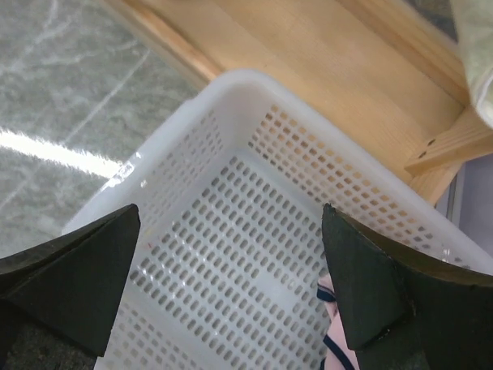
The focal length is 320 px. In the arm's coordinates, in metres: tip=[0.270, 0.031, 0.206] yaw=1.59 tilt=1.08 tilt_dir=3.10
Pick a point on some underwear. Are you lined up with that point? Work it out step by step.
Underwear: at (332, 337)
Spot straight below the gripper: (217, 227)
Error right in the image ≈ 0.112 m
Error up in the image ≈ -0.106 m
Image right, in the arm's axes = (cos(yaw), sin(yaw)) = (cos(1.59), sin(1.59)) = (-0.019, 1.000)
Image up, in the arm's axes = (-sin(yaw), cos(yaw)) = (-1.000, -0.019)
Move = error right × image right + error up × image up = 0.112 × (-0.019, 1.000) + (-0.106) × (-1.000, -0.019) = (0.104, 0.114) m
Target = tip + move = (0.270, 0.031) + (0.104, 0.114) = (0.374, 0.145) m
Length of the move = √(0.104² + 0.114²) = 0.154 m
Lined up (within 0.02 m)? 0.154 ≥ 0.02, so no
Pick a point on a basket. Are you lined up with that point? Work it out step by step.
Basket: at (242, 82)
Spot straight below the gripper: (217, 227)
Error right in the image ≈ 0.016 m
Error up in the image ≈ 0.117 m
Image right, in the arm's axes = (cos(yaw), sin(yaw)) = (cos(1.59), sin(1.59)) = (-0.019, 1.000)
Image up, in the arm's axes = (-sin(yaw), cos(yaw)) = (-1.000, -0.019)
Move = error right × image right + error up × image up = 0.016 × (-0.019, 1.000) + 0.117 × (-1.000, -0.019) = (-0.117, 0.014) m
Target = tip + move = (0.270, 0.031) + (-0.117, 0.014) = (0.153, 0.045) m
Length of the move = √((-0.117)² + 0.014²) = 0.118 m
Lined up (within 0.02 m)? 0.118 ≥ 0.02, so no
